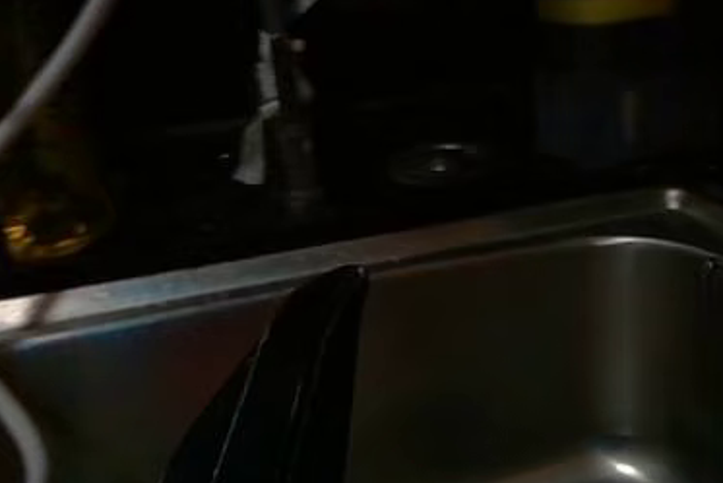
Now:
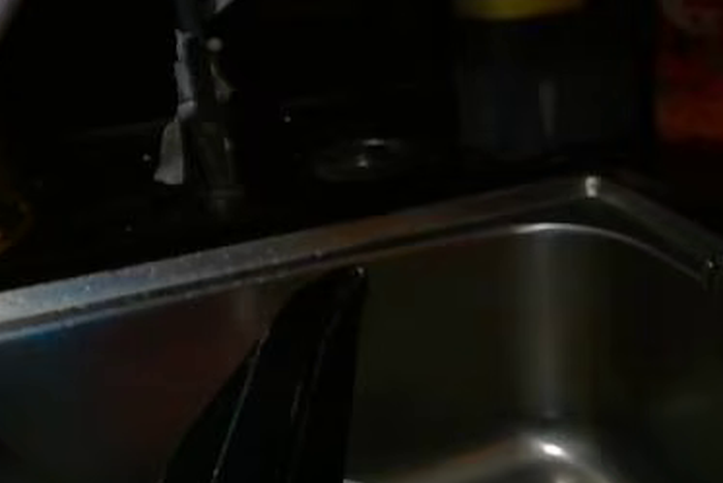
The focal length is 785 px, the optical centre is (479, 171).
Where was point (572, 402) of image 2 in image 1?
[649, 420]
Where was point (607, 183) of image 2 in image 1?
[690, 196]
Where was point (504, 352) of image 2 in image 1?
[580, 367]
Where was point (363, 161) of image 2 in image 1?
[439, 166]
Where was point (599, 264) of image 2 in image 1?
[683, 281]
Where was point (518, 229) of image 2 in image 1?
[595, 241]
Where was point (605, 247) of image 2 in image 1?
[690, 264]
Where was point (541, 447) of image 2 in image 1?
[614, 465]
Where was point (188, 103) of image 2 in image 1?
[272, 103]
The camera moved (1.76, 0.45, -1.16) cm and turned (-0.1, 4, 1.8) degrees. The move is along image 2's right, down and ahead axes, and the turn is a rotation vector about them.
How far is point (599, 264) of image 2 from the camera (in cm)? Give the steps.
Same point in image 1: (683, 281)
Lens distortion: small
Without the rotation = (683, 281) rotated by (0.1, -4, -1.8) degrees = (629, 272)
Disparity in x = 629 - 599 = 30 px
Pixels from centre = 629 - 479 = 150 px
Depth = (focal length · move right - pixels from centre · move ahead) / disparity = (785 · 1.76 - 150 · (-1.16)) / 30 = (1381.6 - (-174)) / 30 = 1555.6 / 30 = 51.9 cm
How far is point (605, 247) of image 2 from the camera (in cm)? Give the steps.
Same point in image 1: (690, 264)
Lens distortion: small
Without the rotation = (690, 264) rotated by (0.1, -4, -1.8) degrees = (635, 255)
Disparity in x = 635 - 605 = 30 px
Pixels from centre = 635 - 479 = 156 px
Depth = (focal length · move right - pixels from centre · move ahead) / disparity = (785 · 1.76 - 156 · (-1.16)) / 30 = (1381.6 - (-180.96)) / 30 = 1562.56 / 30 = 52.1 cm
